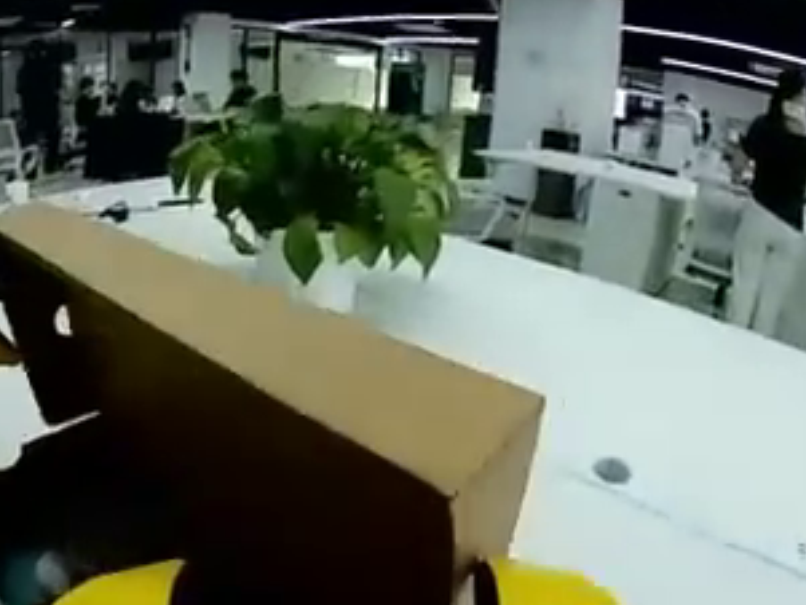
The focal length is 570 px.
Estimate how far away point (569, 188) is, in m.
4.598
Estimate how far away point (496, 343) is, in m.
0.719
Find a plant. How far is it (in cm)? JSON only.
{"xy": [354, 175], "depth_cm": 65.0}
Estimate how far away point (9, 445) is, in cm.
46.2
